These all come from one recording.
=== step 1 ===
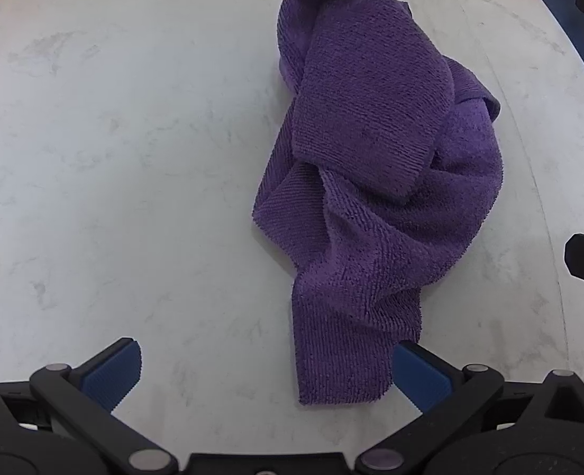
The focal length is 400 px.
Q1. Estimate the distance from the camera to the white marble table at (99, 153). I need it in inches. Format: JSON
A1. {"value_in": 9.8}

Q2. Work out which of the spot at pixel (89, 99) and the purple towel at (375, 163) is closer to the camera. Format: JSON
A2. {"value": "purple towel at (375, 163)"}

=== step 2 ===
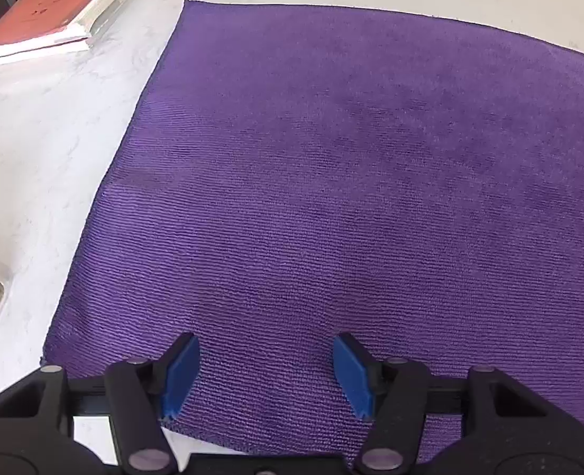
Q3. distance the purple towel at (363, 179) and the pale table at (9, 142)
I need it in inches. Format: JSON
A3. {"value_in": 11.1}

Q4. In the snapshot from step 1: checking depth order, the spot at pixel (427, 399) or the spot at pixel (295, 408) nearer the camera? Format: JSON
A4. {"value": "spot at pixel (427, 399)"}

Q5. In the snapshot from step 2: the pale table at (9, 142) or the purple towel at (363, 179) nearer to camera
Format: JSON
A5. {"value": "purple towel"}

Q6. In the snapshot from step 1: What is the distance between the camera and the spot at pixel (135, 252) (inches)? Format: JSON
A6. {"value_in": 8.8}

